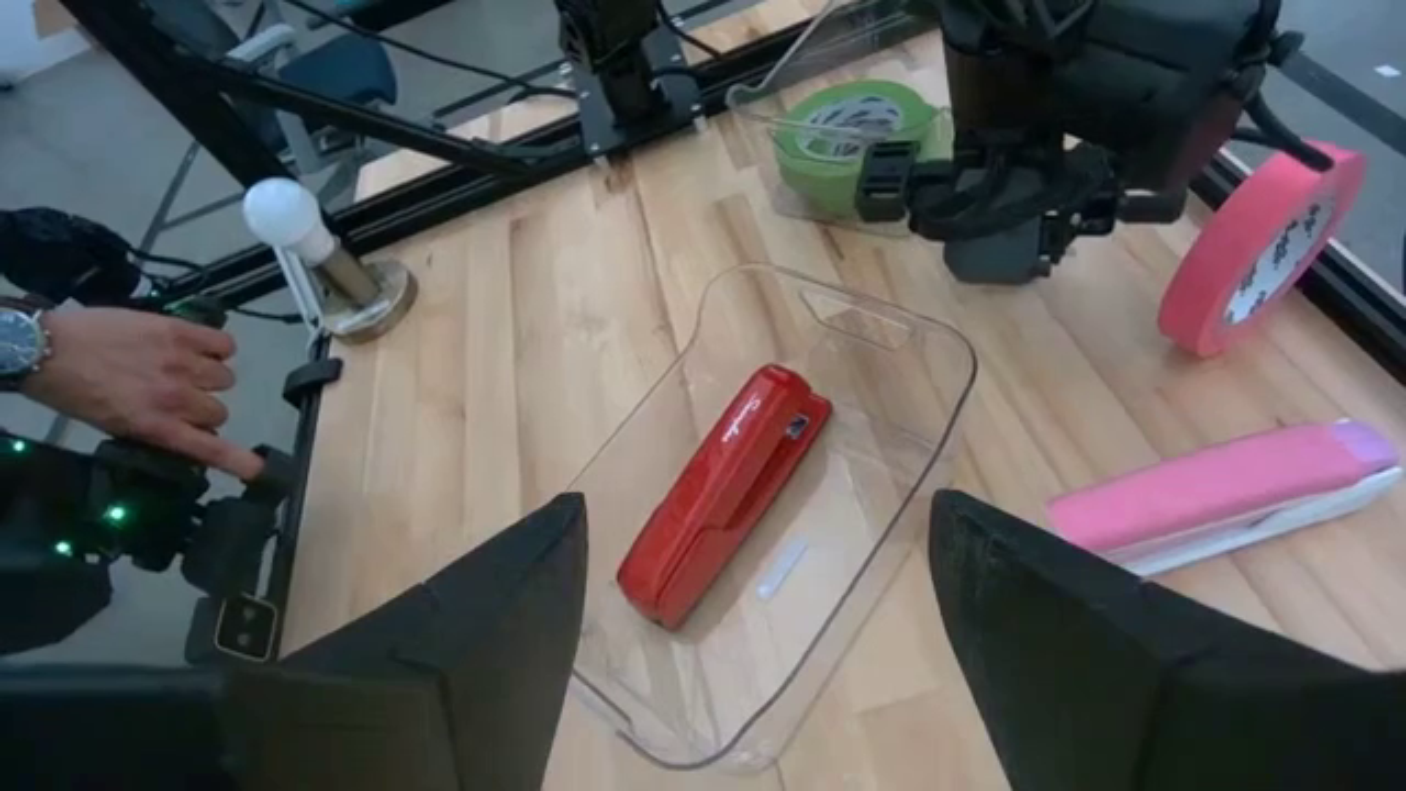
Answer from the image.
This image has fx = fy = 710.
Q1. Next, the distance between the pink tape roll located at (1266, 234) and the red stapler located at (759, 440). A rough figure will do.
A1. Around 276 millimetres, point to point.

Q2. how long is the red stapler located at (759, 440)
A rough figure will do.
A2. Looks like 169 millimetres.

